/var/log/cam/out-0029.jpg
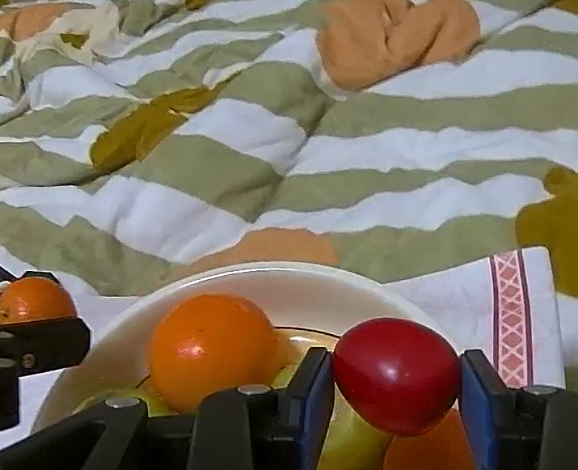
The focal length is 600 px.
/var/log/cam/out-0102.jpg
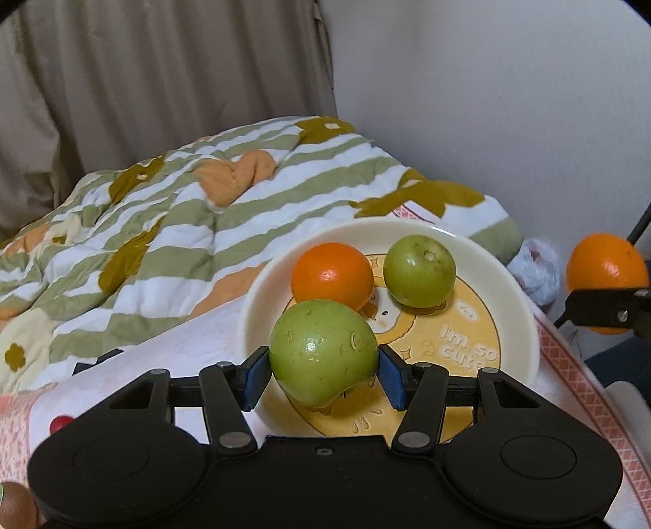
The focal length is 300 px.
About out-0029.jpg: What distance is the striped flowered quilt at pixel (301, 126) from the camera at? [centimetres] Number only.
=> 69.8
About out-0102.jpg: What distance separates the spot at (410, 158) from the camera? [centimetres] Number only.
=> 89.6
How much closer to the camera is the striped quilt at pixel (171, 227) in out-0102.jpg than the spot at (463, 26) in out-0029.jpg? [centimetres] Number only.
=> 18.0
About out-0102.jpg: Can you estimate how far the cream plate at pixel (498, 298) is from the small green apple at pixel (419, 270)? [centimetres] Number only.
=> 7.4
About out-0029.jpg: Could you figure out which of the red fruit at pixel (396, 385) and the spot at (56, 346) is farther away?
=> spot at (56, 346)
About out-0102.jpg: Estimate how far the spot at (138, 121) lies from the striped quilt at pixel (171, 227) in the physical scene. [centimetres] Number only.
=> 77.4
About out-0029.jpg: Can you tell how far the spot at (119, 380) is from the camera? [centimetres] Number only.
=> 27.5
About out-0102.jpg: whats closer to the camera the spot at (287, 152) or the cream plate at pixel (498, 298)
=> cream plate at pixel (498, 298)
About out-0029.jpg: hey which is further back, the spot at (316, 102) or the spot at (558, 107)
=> spot at (316, 102)
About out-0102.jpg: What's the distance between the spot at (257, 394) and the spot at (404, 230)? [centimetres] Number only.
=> 18.4
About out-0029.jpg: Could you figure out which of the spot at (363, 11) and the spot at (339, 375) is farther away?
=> spot at (363, 11)
